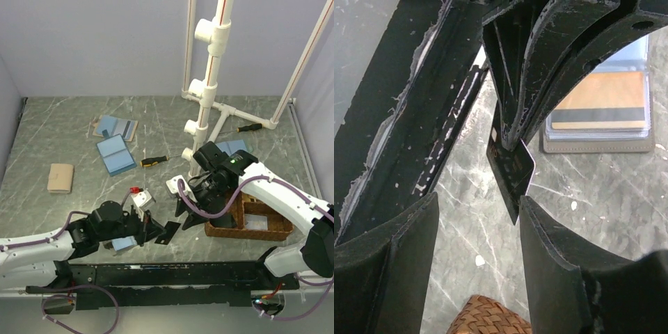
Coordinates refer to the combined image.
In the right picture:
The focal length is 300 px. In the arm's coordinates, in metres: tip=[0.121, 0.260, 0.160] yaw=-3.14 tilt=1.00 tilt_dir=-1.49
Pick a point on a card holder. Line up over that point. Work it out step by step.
Card holder: pixel (605, 104)
Where the gripper would land: (502, 203)
Offset right in the picture: about 0.100 m
Offset up in the picture: about 0.094 m
Picture right, in the arm's axes = (cos(yaw), sin(yaw)) = (cos(-3.14), sin(-3.14)) = (-1.000, -0.002)
Picture up, in the arm's axes = (-sin(yaw), cos(yaw)) = (0.002, -1.000)
Move = offset right * picture right + offset up * picture up = 0.100 * (-1.000, -0.002) + 0.094 * (0.002, -1.000) = (-0.100, -0.094) m
Target = tip + move = (0.121, 0.260) + (-0.100, -0.094) = (0.021, 0.166) m
Length of the move = sqrt((-0.100)^2 + (-0.094)^2) = 0.137 m
Lined up to begin with (within 0.02 m)? 0.137 >= 0.02, so no
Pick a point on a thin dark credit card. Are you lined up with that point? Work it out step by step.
Thin dark credit card: pixel (511, 170)
Where the gripper would land: (502, 203)
Offset right in the picture: about 0.015 m
Offset up in the picture: about 0.022 m
Picture right, in the arm's axes = (cos(yaw), sin(yaw)) = (cos(-3.14), sin(-3.14)) = (-1.000, -0.002)
Picture up, in the arm's axes = (-sin(yaw), cos(yaw)) = (0.002, -1.000)
Move = offset right * picture right + offset up * picture up = 0.015 * (-1.000, -0.002) + 0.022 * (0.002, -1.000) = (-0.015, -0.022) m
Target = tip + move = (0.121, 0.260) + (-0.015, -0.022) = (0.106, 0.238) m
Length of the move = sqrt((-0.015)^2 + (-0.022)^2) = 0.027 m
Lined up (within 0.02 m)? 0.027 >= 0.02, so no
